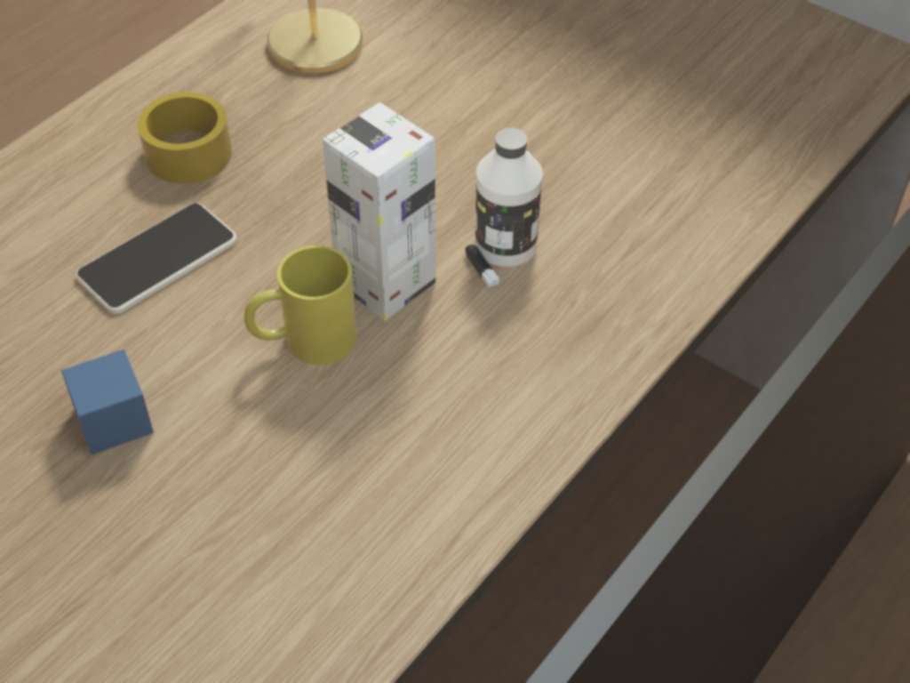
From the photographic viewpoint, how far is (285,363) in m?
1.263

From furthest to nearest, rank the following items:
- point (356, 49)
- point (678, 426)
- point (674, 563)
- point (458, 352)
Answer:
point (678, 426)
point (356, 49)
point (458, 352)
point (674, 563)

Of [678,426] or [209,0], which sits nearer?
[678,426]

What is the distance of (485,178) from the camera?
1.278 m

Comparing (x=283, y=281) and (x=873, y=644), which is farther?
(x=873, y=644)

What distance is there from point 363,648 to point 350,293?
32.8 cm

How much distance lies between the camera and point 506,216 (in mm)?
1293

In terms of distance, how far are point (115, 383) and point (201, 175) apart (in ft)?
1.074

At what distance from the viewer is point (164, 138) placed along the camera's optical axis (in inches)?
57.74

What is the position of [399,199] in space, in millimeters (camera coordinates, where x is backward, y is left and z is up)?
(-1198, 50, 127)

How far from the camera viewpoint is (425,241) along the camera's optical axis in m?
1.271

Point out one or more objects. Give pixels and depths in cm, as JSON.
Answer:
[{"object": "mug", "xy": [311, 317], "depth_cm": 121.1}, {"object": "bottle", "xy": [507, 201], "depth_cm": 127.8}]

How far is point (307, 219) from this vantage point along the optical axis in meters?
1.389

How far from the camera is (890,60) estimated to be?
156.6 centimetres

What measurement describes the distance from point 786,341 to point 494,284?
2.813ft

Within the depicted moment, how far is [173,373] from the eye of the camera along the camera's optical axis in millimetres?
1255

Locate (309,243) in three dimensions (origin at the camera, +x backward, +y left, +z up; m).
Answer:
(-1.366, 0.149, 0.101)

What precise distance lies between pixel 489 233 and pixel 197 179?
1.085 ft
